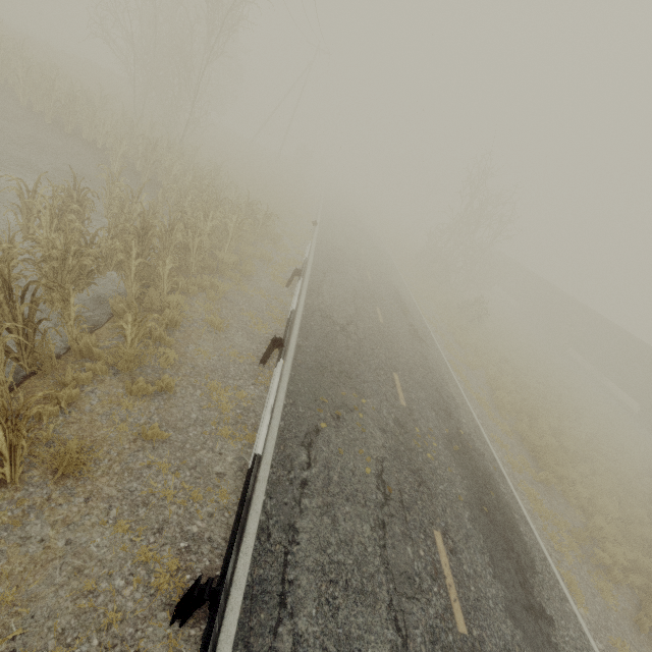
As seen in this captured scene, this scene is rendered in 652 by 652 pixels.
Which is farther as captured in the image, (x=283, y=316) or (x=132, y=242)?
(x=283, y=316)

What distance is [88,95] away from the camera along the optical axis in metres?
15.4

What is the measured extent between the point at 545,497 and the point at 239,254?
12916 mm

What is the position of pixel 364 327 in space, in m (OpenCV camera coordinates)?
(1.47, 0.06, 12.58)

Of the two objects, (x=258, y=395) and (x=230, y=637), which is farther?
(x=258, y=395)

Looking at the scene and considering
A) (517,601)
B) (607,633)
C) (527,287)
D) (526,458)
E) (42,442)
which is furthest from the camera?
(527,287)

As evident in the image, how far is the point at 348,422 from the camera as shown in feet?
25.2

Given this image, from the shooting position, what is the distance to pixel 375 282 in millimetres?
18562

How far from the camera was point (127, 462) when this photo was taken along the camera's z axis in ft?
15.6

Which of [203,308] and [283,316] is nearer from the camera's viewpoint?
[203,308]

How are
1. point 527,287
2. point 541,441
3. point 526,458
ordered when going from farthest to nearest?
point 527,287
point 541,441
point 526,458

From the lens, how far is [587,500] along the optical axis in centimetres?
1120

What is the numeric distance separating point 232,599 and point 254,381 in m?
4.06

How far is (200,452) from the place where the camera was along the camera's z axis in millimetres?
5449

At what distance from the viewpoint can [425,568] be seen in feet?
18.3

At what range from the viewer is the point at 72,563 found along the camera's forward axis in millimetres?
3648

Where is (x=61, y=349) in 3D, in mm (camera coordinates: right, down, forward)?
(-4786, 433, 5902)

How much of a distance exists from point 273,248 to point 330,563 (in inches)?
506

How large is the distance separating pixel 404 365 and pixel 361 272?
830 cm

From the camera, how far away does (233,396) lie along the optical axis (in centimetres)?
680
